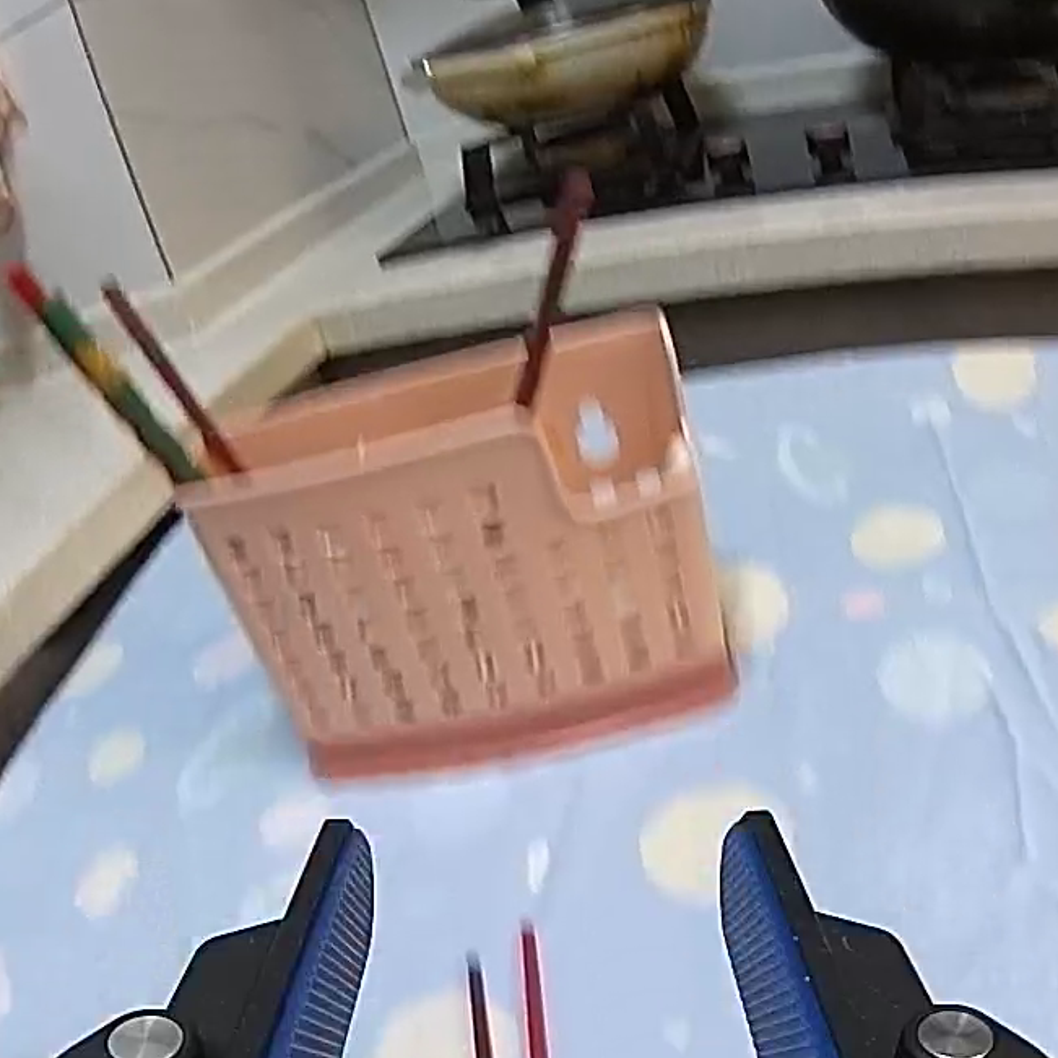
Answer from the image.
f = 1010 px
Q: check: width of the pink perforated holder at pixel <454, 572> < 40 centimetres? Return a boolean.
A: True
